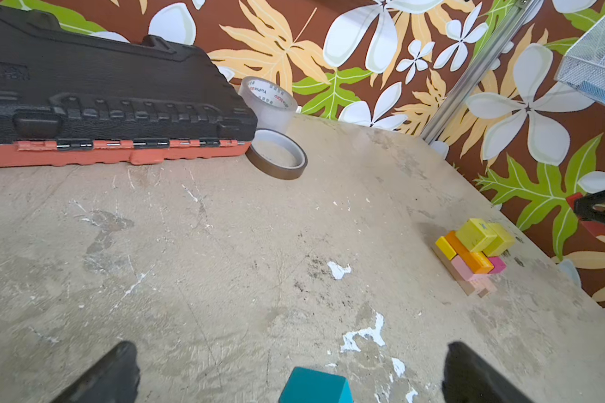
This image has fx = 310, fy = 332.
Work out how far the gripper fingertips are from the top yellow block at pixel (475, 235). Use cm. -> around 37.9 cm
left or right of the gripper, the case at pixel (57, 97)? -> left
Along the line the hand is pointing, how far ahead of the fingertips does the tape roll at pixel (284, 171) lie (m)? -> around 0.310 m
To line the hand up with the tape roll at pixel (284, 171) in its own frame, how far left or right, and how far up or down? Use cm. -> 0.3 cm left / 8.1 cm down
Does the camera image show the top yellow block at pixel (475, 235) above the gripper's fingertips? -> yes
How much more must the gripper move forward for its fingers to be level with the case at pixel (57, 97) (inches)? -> around 7.7 in
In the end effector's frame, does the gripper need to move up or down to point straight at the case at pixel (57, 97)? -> up
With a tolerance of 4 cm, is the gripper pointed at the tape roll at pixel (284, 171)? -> no
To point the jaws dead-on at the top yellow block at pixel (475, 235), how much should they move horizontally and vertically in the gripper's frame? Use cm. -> 23.8 cm right / 14.1 cm down
